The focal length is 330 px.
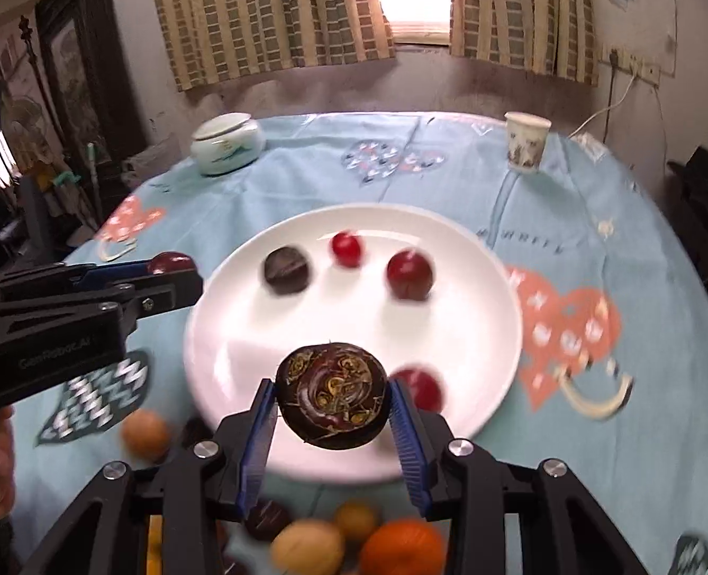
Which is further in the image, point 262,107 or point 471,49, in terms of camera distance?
point 262,107

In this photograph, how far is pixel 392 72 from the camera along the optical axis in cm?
93.5

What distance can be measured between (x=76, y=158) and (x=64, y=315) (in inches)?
79.99

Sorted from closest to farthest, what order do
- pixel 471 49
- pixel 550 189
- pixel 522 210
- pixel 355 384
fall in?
pixel 355 384 → pixel 522 210 → pixel 550 189 → pixel 471 49

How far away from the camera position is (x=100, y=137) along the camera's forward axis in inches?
44.32

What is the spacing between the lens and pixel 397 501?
166 mm

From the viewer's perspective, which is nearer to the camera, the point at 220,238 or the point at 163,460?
the point at 163,460

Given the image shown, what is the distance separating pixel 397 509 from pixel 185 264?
0.19 m

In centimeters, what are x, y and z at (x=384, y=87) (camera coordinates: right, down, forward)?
(11.5, -70.2, 98.4)

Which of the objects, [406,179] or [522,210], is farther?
[406,179]

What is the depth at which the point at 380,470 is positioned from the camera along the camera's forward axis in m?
0.15

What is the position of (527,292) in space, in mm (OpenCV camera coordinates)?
(159, 3, 267)

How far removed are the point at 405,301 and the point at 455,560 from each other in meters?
0.23

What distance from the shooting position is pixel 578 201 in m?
0.36

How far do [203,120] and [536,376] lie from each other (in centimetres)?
154.9

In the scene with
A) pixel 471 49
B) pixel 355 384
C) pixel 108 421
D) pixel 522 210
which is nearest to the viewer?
pixel 355 384

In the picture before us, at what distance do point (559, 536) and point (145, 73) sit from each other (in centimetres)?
183.0

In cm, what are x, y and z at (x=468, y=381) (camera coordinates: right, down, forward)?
(8.0, 6.4, 20.9)

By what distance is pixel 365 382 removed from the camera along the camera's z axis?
0.11 meters

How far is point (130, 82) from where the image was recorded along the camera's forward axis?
3.571ft

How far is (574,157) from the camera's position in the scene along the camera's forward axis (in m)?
0.45

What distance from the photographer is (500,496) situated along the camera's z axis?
0.05 meters

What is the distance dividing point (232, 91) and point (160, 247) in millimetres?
1081
